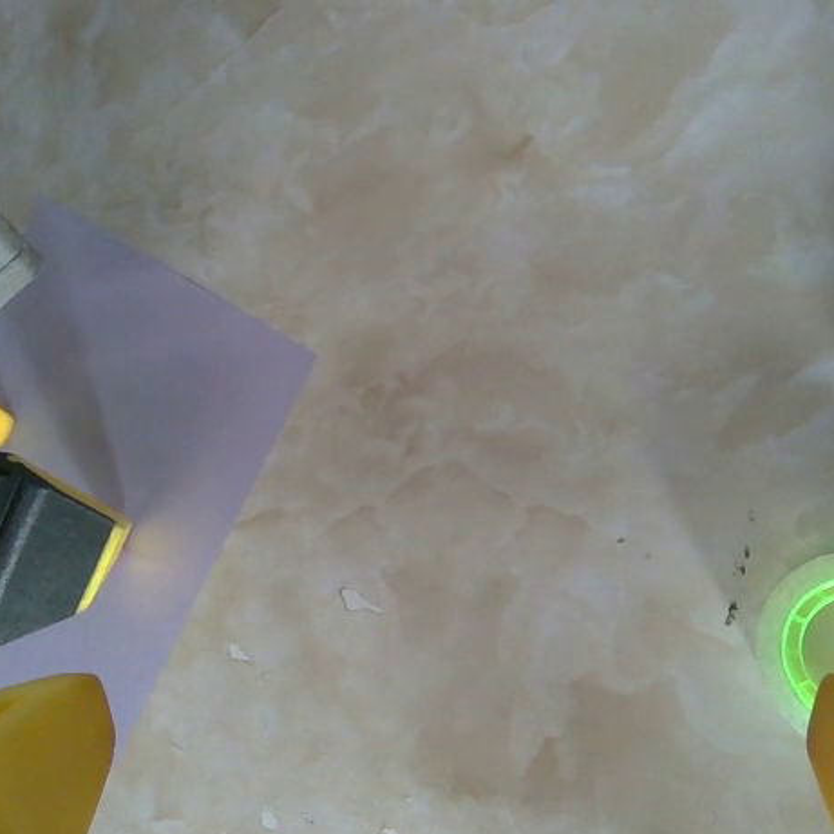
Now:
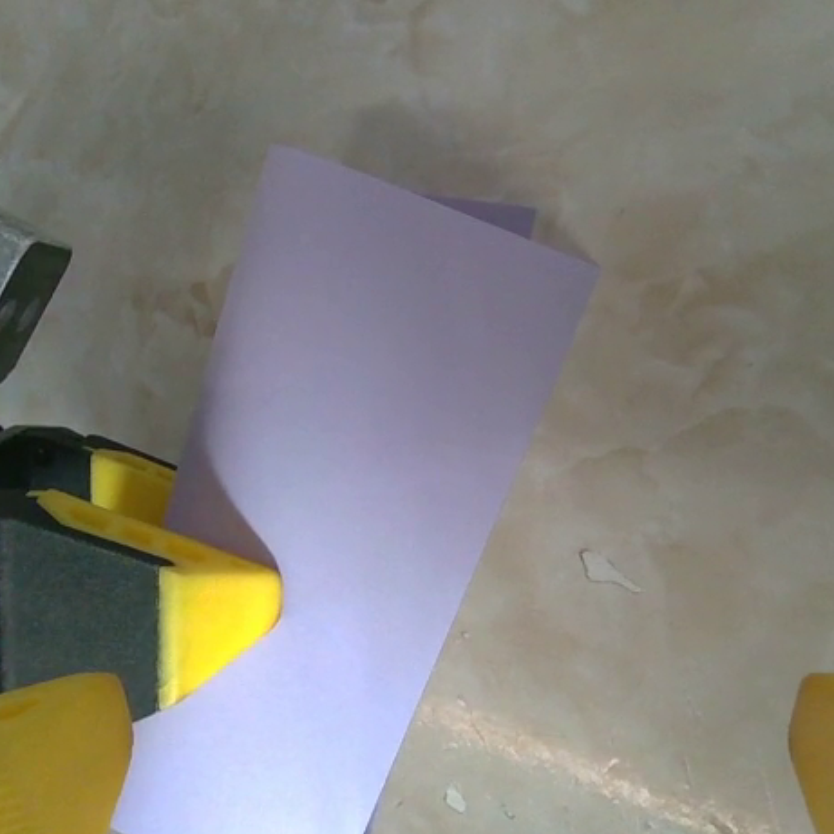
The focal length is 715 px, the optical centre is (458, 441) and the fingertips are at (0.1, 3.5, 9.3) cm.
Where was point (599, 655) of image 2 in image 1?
[361, 668]
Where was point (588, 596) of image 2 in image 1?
[349, 623]
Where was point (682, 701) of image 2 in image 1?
[418, 687]
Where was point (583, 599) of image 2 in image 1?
[345, 626]
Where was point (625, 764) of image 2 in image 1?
[387, 751]
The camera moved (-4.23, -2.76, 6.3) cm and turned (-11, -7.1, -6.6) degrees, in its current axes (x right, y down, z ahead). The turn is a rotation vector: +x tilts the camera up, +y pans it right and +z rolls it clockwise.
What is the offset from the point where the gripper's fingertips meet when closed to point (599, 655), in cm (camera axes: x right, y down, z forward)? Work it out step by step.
Same point in image 1: (361, 668)
Lens distortion: small
Without the rotation = (361, 668) rotated by (11, 7.1, 6.6) degrees = (436, 516)
Shift in x = 436 - 599 = -163 px
Pixels from centre = 436 - 458 = -22 px
Depth = (focal length * move right - pixels from centre * move ahead) / shift = (715 * (-4.23) - (-22) * 6.3) / (-163) = (-3024.45 - (-138.6)) / (-163) = -2885.85 / (-163) = 17.7 cm
Right of the camera = (x - centre x) * depth / focal length = (599 - 458) * 17.7 / 715 = 3.5 cm
Down from the camera = (y - centre y) * depth / focal length = (655 - 441) * 17.7 / 715 = 5.3 cm
Offset = (right, down, depth) - fingertips = (3.5, 5.3, 17.7) - (0.1, 3.5, 9.3) = (3.4, 1.8, 8.4) cm
If I closed now, would that point be between the fingertips? no
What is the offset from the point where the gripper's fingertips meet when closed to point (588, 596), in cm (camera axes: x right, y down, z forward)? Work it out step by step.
Same point in image 1: (349, 623)
Lens distortion: small
Without the rotation = (349, 623) rotated by (11, 7.1, 6.6) degrees = (429, 473)
Shift in x = 429 - 588 = -159 px
Pixels from centre = 429 - 458 = -29 px
Depth = (focal length * move right - pixels from centre * move ahead) / shift = (715 * (-4.23) - (-29) * 6.3) / (-159) = (-3024.45 - (-182.7)) / (-159) = -2841.75 / (-159) = 17.9 cm
Right of the camera = (x - centre x) * depth / focal length = (588 - 458) * 17.9 / 715 = 3.3 cm
Down from the camera = (y - centre y) * depth / focal length = (596 - 441) * 17.9 / 715 = 3.9 cm
Offset = (right, down, depth) - fingertips = (3.3, 3.9, 17.9) - (0.1, 3.5, 9.3) = (3.2, 0.4, 8.6) cm
If I closed now, would that point be between the fingertips? no
